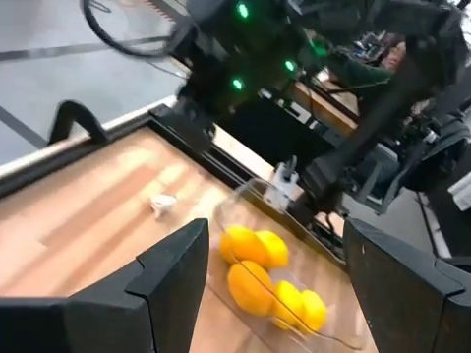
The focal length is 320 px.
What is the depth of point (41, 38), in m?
2.218
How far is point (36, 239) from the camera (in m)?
0.374
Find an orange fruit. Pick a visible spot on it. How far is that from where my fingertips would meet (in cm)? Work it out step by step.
Where the fingertips would meet: at (280, 235), depth ≈ 11.0 cm
Orange fruit: at (250, 284), depth ≈ 43.7 cm
Forward = object depth − fingertip depth = 43.7 − 11.0 = 32.7 cm
Right of the fingertips ≈ -1.1 cm
Down from the fingertips ≈ 12.5 cm
Straight-line distance = √(forward² + right² + down²) = √(32.7² + (-1.1)² + 12.5²) = 35.0 cm
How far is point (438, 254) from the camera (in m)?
3.228
